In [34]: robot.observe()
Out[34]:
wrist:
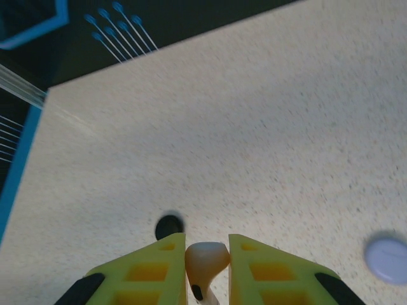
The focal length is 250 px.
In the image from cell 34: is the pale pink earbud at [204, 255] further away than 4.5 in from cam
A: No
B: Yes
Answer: A: No
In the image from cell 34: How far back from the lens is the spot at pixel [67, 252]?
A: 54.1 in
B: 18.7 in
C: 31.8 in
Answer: B: 18.7 in
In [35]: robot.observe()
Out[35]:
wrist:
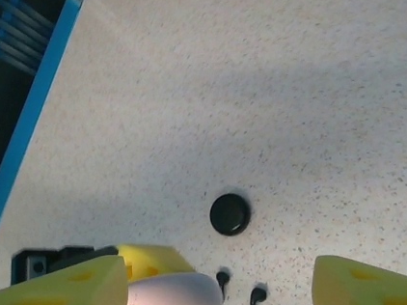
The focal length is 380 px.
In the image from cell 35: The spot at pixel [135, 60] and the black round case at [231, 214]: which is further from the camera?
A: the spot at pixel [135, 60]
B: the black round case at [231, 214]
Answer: A: the spot at pixel [135, 60]
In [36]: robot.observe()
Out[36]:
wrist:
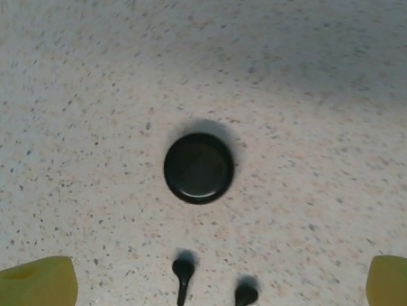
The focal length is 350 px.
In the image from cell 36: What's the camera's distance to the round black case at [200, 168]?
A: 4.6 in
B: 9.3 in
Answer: B: 9.3 in
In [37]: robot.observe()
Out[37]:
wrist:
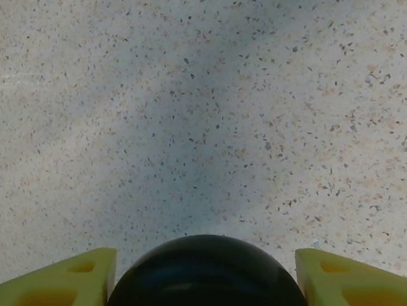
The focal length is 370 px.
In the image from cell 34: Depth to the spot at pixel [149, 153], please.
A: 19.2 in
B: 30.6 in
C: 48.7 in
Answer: A: 19.2 in
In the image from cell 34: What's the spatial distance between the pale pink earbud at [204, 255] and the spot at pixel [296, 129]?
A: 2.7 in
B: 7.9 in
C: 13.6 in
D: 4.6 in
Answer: C: 13.6 in
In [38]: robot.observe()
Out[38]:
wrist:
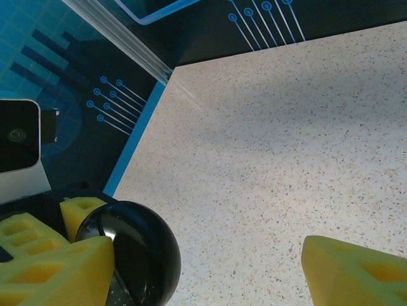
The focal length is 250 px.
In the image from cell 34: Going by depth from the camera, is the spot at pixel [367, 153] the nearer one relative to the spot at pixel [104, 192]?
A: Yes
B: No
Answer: A: Yes
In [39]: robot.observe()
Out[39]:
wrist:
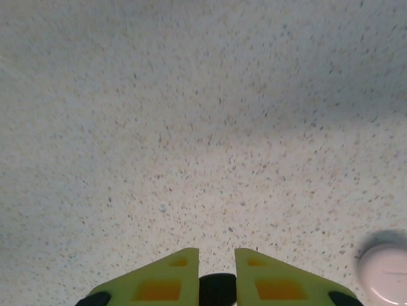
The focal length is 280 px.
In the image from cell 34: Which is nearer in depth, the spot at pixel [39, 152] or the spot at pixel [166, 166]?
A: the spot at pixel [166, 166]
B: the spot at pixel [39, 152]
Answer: A: the spot at pixel [166, 166]
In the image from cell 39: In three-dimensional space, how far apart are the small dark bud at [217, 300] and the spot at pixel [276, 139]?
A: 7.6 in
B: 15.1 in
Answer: A: 7.6 in
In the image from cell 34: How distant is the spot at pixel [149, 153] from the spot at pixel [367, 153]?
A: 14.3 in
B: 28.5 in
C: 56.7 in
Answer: A: 14.3 in
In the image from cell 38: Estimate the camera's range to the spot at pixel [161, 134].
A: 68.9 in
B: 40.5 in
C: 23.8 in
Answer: C: 23.8 in
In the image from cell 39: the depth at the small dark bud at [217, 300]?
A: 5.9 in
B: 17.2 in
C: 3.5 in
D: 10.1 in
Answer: C: 3.5 in
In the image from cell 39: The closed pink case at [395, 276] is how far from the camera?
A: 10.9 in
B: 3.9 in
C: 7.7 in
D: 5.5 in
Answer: C: 7.7 in
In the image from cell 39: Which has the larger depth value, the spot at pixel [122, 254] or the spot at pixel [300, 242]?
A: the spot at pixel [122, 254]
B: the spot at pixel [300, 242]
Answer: A: the spot at pixel [122, 254]
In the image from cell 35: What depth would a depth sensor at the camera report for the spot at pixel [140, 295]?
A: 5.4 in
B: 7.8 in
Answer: A: 5.4 in
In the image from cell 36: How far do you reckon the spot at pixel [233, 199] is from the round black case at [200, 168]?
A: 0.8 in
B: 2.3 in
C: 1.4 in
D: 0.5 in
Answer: C: 1.4 in
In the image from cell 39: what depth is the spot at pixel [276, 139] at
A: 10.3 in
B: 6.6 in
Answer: A: 10.3 in
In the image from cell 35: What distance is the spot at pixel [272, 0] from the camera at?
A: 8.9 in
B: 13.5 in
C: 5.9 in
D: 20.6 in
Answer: D: 20.6 in
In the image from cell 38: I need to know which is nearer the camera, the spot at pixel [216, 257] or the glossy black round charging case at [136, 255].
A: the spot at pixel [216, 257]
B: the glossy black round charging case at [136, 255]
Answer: B: the glossy black round charging case at [136, 255]
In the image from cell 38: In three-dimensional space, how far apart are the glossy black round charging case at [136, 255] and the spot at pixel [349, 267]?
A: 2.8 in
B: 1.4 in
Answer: A: 2.8 in
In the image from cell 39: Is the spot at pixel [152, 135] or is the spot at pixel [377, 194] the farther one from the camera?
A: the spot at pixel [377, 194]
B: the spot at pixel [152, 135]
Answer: B: the spot at pixel [152, 135]
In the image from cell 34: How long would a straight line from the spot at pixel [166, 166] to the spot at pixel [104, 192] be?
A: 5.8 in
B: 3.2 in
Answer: A: 5.8 in
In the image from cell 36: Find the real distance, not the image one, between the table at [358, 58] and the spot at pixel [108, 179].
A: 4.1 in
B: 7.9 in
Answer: B: 7.9 in
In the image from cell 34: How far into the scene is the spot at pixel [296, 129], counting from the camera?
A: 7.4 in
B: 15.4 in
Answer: B: 15.4 in
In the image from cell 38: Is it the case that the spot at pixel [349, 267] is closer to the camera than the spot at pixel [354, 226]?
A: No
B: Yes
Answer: B: Yes
